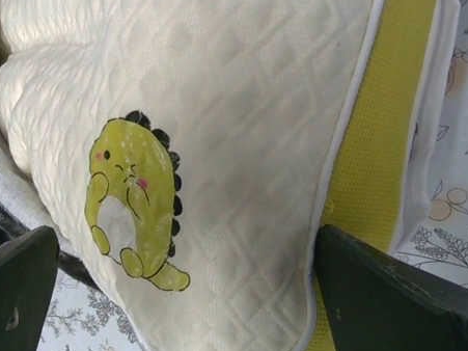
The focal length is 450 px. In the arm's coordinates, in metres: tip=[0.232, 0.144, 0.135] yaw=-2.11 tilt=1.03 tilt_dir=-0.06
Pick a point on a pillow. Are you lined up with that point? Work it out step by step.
Pillow: at (231, 60)
Going straight down, the gripper lands at: (185, 234)
Offset right in the picture ~ 0.021 m
Offset up in the picture ~ 0.053 m
Picture right, in the arm's axes = (cos(yaw), sin(yaw)) = (cos(-2.11), sin(-2.11)) = (-0.513, -0.858)
Picture up, in the arm's axes = (-sin(yaw), cos(yaw)) = (0.858, -0.513)
Move = offset right * picture right + offset up * picture up = 0.021 * (-0.513, -0.858) + 0.053 * (0.858, -0.513) = (0.035, -0.045) m
New position = tip + move = (0.232, 0.144) + (0.035, -0.045) = (0.267, 0.099) m
Length of the move = sqrt(0.035**2 + (-0.045)**2) = 0.057 m
Lined up (within 0.02 m)? 0.057 >= 0.02, so no
